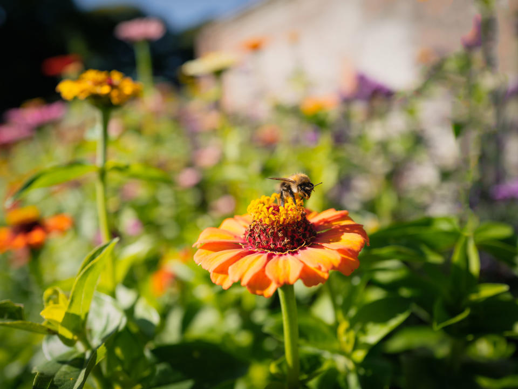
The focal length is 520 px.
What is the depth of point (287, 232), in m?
0.19
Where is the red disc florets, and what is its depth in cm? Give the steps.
Pixel: (279, 236)
Edge pixels: (245, 239), (316, 233)
Size in pixels = sqrt((316 - 245)**2 + (239 - 233)**2) = 71 px
Real size ~ 2.6 cm
Depth = focal length * real size / size in pixels = 520 * 2.6 / 71 = 19.0 cm
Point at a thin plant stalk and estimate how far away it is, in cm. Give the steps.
Pixel: (102, 190)
Edge pixels: (102, 108), (110, 289)
Size in pixels = sqrt((110 - 102)**2 + (289 - 108)**2) = 181 px
Real size ~ 8.6 cm
Depth = focal length * real size / size in pixels = 520 * 8.6 / 181 = 24.7 cm
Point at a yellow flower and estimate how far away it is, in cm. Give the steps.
Pixel: (100, 87)
Edge pixels: (56, 87), (141, 88)
Size in pixels = sqrt((141 - 56)**2 + (88 - 87)**2) = 85 px
Real size ~ 4.0 cm
Depth = focal length * real size / size in pixels = 520 * 4.0 / 85 = 24.5 cm
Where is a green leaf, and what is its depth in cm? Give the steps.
Pixel: (85, 287)
Edge pixels: (69, 329), (113, 239)
Size in pixels = sqrt((113 - 69)**2 + (329 - 239)**2) = 100 px
Real size ~ 3.6 cm
Depth = focal length * real size / size in pixels = 520 * 3.6 / 100 = 18.7 cm
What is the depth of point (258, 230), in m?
0.19
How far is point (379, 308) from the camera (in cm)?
21.5
